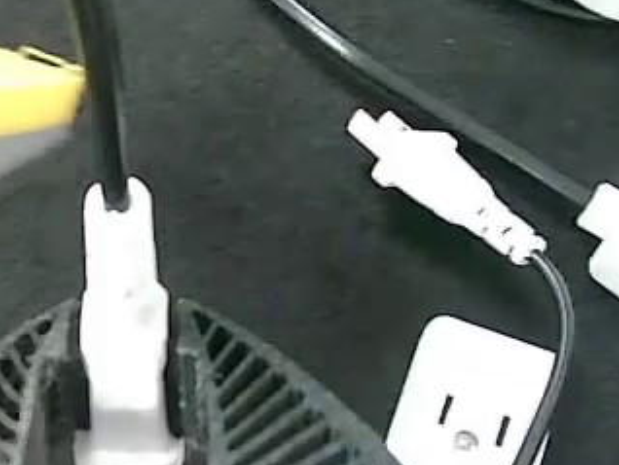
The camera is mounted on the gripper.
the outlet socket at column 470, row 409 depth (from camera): 7.6 inches
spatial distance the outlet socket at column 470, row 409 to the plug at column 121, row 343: 3.9 inches
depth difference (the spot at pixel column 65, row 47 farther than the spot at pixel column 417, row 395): 1.6 inches
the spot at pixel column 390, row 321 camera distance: 8.5 inches
